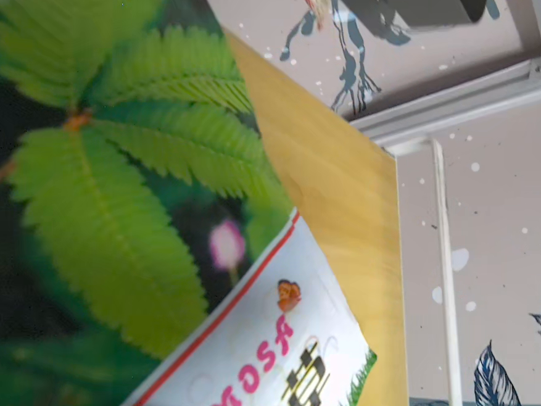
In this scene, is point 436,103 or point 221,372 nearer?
point 221,372

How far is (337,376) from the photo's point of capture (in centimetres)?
12.8

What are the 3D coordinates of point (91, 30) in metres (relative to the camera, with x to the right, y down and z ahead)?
(-0.034, -0.032, 0.093)

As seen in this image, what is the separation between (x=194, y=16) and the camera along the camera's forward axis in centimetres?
11.1

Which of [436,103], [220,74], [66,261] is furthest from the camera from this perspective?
[436,103]

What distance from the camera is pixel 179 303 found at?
9.4 centimetres

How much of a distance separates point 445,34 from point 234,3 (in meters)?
0.278

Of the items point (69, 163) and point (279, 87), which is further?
point (279, 87)

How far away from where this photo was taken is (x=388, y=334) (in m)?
0.168

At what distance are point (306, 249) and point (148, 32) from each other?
0.065 meters

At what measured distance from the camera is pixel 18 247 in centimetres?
7.8

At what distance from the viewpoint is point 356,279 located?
0.156 m

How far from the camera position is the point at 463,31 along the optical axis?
0.538 metres

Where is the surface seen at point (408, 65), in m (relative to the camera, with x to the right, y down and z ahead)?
(0.212, -0.193, 0.620)

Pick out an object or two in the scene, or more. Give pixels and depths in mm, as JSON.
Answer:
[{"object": "seed bag", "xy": [26, 188], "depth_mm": 80}]

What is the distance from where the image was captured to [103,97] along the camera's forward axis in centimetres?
9.3

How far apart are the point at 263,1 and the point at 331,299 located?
441 millimetres

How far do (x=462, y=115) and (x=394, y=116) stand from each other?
11.2 centimetres
